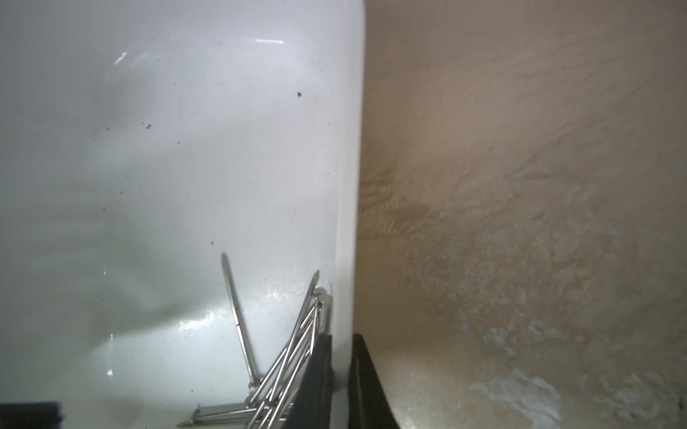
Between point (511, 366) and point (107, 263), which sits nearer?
point (511, 366)

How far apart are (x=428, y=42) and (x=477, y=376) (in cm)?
17.4

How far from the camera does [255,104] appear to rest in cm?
15.0

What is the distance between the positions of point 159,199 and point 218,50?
0.096 meters

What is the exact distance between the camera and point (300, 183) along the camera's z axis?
144mm

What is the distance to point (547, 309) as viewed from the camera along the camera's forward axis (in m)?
0.108

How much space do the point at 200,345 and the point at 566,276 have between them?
195 mm

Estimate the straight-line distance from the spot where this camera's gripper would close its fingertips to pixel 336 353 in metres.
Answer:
0.018

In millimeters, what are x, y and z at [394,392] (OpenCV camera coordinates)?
(29, 88, 127)

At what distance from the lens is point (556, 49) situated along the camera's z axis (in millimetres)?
122

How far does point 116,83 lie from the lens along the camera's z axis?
15.7cm

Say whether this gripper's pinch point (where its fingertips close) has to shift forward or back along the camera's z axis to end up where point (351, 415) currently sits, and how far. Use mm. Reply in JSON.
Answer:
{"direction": "back", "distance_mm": 30}

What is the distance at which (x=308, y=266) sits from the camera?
5.50 inches

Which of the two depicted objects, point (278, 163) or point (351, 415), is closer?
point (351, 415)

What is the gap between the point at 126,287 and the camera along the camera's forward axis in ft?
0.508

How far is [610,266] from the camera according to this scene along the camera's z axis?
10.2 cm

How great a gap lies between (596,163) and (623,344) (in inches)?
2.82

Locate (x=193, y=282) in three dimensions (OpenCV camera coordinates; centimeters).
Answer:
(-9.1, 4.0, 15.0)

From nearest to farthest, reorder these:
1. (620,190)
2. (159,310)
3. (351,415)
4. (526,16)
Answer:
(351,415)
(620,190)
(526,16)
(159,310)

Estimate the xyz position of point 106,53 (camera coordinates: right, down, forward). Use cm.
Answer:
(-14.9, -9.4, 15.2)

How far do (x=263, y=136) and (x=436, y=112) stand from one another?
10.5 centimetres

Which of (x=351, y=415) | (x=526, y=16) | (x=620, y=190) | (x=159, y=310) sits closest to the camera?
(x=351, y=415)

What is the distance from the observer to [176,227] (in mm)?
153

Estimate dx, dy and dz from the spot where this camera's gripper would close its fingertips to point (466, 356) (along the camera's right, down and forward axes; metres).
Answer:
(0.061, 0.014, 0.022)

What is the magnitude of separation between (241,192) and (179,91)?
76mm

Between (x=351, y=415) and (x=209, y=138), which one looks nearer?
(x=351, y=415)

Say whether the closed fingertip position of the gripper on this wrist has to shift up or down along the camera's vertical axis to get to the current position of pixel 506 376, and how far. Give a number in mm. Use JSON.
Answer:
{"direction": "down", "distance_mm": 19}
